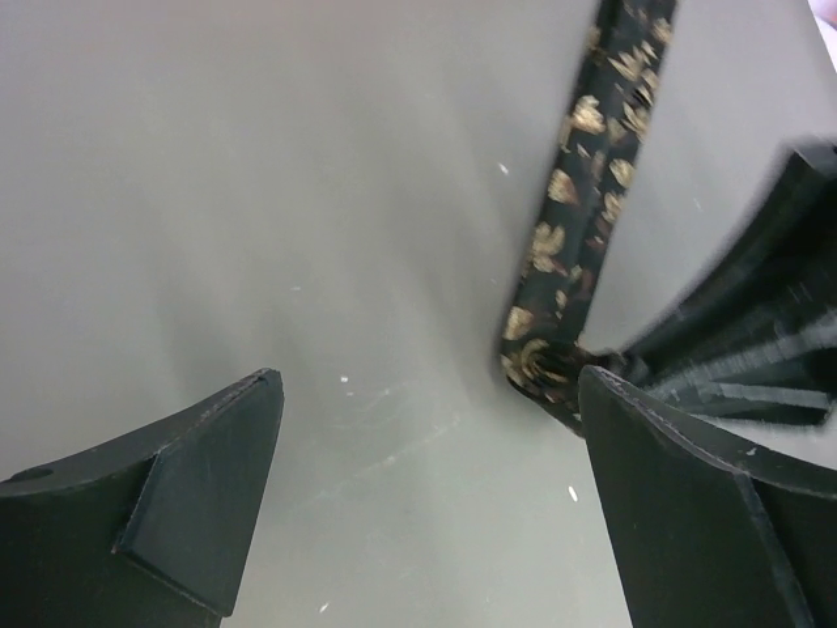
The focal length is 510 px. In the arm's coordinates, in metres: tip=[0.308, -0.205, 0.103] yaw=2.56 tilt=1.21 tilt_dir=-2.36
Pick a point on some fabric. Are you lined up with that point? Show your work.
Fabric: at (544, 359)
Going straight down, the gripper lands at: (336, 408)
Gap right in the picture ~ 0.104 m
Gap up in the picture ~ 0.028 m
Picture right, in the arm's axes = (cos(yaw), sin(yaw)) = (cos(2.56), sin(2.56)) = (-0.836, 0.549)
Picture up, in the arm's axes = (-sin(yaw), cos(yaw)) = (-0.549, -0.836)
Move = gap right * picture right + gap up * picture up = 0.104 * (-0.836, 0.549) + 0.028 * (-0.549, -0.836) = (-0.102, 0.034) m
Goal = tip + move = (0.308, -0.205) + (-0.102, 0.034) = (0.206, -0.171) m
Distance to move = sqrt((-0.102)**2 + 0.034**2) = 0.108 m
Lined up (within 0.02 m)? 0.108 >= 0.02, so no
